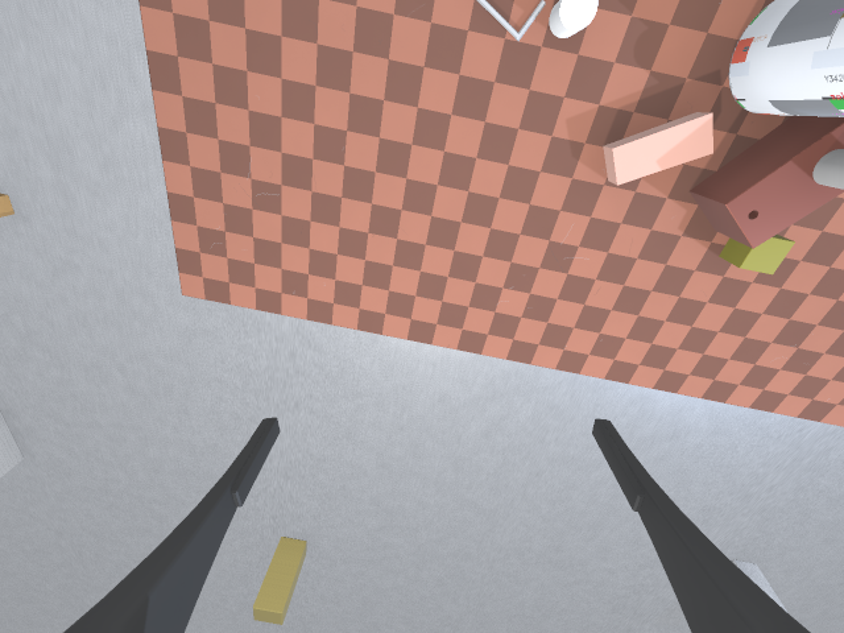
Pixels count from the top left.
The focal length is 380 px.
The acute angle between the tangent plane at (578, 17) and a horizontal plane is 0 deg.
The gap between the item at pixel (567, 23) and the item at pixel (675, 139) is 3 inches.
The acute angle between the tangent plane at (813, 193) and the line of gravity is 90 deg.
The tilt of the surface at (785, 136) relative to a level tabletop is 90 deg.
